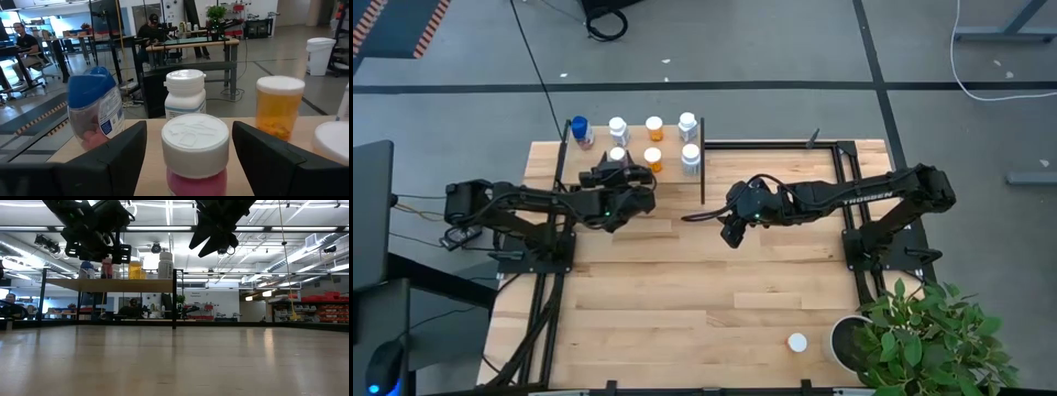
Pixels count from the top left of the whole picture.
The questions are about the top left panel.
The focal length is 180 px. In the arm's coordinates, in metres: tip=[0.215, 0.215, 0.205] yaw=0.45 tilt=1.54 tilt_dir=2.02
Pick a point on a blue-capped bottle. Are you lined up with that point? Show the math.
Blue-capped bottle: pixel (96, 111)
Where the gripper would land if lowered vertically: (191, 130)
Error right in the picture ~ -0.093 m
Error up in the picture ~ 0.068 m
Picture right, in the arm's axes = (cos(yaw), sin(yaw)) = (cos(0.45), sin(0.45)) = (0.900, 0.435)
Picture up, in the arm's axes = (-sin(yaw), cos(yaw)) = (-0.435, 0.900)
Move = error right * picture right + error up * picture up = -0.093 * (0.900, 0.435) + 0.068 * (-0.435, 0.900) = (-0.113, 0.021) m
New position = tip + move = (0.215, 0.215) + (-0.113, 0.021) = (0.102, 0.236) m
Length of the move = sqrt((-0.113)**2 + 0.021**2) = 0.115 m
Lined up (within 0.02 m)? 0.115 >= 0.02, so no
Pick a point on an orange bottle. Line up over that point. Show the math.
Orange bottle: pixel (279, 106)
Where the gripper would land if lowered vertically: (191, 130)
Error right in the picture ~ 0.096 m
Error up in the picture ~ 0.072 m
Picture right, in the arm's axes = (cos(yaw), sin(yaw)) = (cos(0.45), sin(0.45)) = (0.900, 0.435)
Picture up, in the arm's axes = (-sin(yaw), cos(yaw)) = (-0.435, 0.900)
Move = error right * picture right + error up * picture up = 0.096 * (0.900, 0.435) + 0.072 * (-0.435, 0.900) = (0.055, 0.107) m
New position = tip + move = (0.215, 0.215) + (0.055, 0.107) = (0.270, 0.322) m
Length of the move = sqrt(0.055**2 + 0.107**2) = 0.120 m
Lined up before moving (within 0.02 m)? 0.120 >= 0.02, so no
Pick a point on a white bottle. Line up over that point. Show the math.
White bottle: pixel (185, 93)
Where the gripper would land if lowered vertically: (191, 130)
Error right in the picture ~ -0.001 m
Error up in the picture ~ 0.070 m
Picture right, in the arm's axes = (cos(yaw), sin(yaw)) = (cos(0.45), sin(0.45)) = (0.900, 0.435)
Picture up, in the arm's axes = (-sin(yaw), cos(yaw)) = (-0.435, 0.900)
Move = error right * picture right + error up * picture up = -0.001 * (0.900, 0.435) + 0.070 * (-0.435, 0.900) = (-0.031, 0.063) m
New position = tip + move = (0.215, 0.215) + (-0.031, 0.063) = (0.184, 0.278) m
Length of the move = sqrt((-0.031)**2 + 0.063**2) = 0.070 m
Lined up before moving (within 0.02 m)? 0.070 >= 0.02, so no
